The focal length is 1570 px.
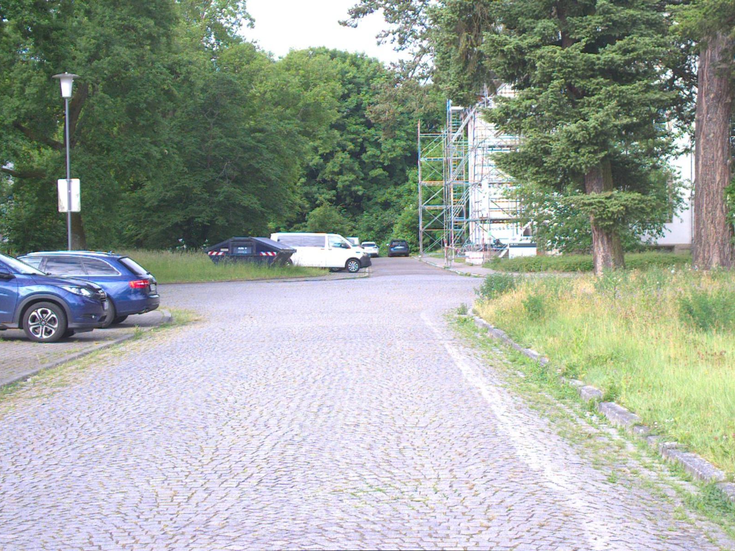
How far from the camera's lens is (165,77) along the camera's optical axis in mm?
78879

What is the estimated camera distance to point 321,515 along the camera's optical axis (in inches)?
340

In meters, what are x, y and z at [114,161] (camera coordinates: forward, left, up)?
(78.98, 12.72, 5.69)

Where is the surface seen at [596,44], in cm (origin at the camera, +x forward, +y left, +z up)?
(3524, -513, 515)

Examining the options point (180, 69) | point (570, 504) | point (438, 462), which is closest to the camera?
point (570, 504)

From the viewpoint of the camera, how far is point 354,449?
1114 centimetres

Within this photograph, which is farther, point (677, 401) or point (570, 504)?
point (677, 401)

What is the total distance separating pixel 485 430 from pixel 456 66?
91.0 ft

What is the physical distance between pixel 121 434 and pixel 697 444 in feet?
14.3

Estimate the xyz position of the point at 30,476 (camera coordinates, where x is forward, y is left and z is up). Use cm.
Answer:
(1011, 216, -128)

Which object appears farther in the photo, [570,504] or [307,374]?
[307,374]

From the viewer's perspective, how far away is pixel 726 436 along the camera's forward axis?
34.8ft

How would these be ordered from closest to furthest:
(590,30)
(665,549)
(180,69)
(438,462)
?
(665,549)
(438,462)
(590,30)
(180,69)

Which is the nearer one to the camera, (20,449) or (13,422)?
(20,449)

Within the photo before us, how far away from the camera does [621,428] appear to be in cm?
1280

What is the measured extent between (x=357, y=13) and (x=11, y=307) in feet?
61.5

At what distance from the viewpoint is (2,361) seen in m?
20.5

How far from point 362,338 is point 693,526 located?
15.4 m

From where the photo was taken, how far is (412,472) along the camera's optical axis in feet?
33.2

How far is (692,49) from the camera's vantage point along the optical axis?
3711 cm

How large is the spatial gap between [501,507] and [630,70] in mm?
29503

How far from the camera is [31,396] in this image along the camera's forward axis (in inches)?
636

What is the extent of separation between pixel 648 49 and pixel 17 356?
19332 mm
